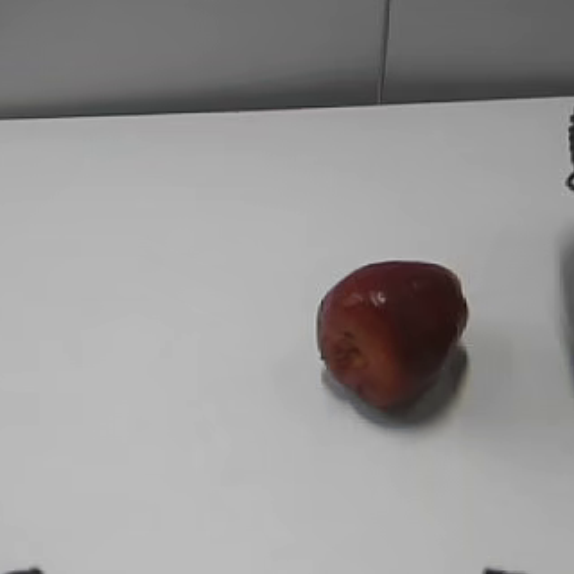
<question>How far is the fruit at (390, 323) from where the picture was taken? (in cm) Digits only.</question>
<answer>42.3</answer>
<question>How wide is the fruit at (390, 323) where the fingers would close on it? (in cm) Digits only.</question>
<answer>6.6</answer>
